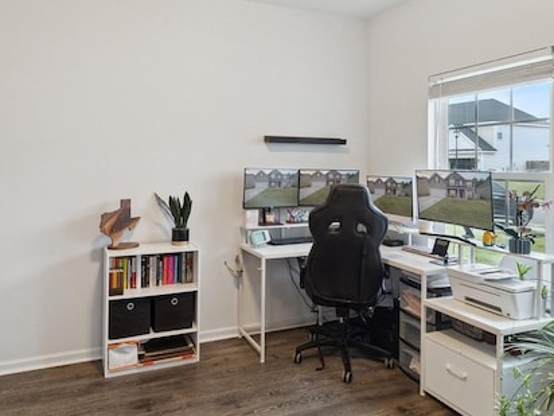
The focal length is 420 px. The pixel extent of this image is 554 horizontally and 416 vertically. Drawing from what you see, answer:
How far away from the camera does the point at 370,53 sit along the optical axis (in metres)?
3.87

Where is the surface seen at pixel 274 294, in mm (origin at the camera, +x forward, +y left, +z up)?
(3536, 29, -731)

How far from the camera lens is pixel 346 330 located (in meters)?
2.96

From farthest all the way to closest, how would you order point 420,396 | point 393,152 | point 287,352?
point 393,152, point 287,352, point 420,396

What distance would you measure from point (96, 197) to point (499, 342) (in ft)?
8.37

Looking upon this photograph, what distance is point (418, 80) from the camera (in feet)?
11.2

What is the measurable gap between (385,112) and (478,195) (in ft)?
4.75

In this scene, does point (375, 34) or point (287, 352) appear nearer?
point (287, 352)

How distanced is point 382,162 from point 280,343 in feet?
5.90

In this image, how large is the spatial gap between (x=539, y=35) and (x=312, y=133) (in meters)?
1.65

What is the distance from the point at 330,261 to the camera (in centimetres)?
273

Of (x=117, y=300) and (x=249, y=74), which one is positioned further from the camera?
(x=249, y=74)

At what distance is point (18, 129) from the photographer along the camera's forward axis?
2574 millimetres

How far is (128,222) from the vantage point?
278 cm

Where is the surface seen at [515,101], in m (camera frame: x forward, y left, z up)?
(2.85, -1.51, 0.68)

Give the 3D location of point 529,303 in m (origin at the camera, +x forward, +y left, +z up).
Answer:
(2.25, -1.26, -0.49)

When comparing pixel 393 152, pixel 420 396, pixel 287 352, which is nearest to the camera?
pixel 420 396

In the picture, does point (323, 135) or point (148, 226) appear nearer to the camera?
point (148, 226)

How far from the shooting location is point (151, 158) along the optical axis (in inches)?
118

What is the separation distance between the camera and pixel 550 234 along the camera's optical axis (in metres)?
2.59

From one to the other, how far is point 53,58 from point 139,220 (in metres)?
1.23

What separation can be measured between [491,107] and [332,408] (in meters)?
2.25

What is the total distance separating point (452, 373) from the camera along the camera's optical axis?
237 centimetres
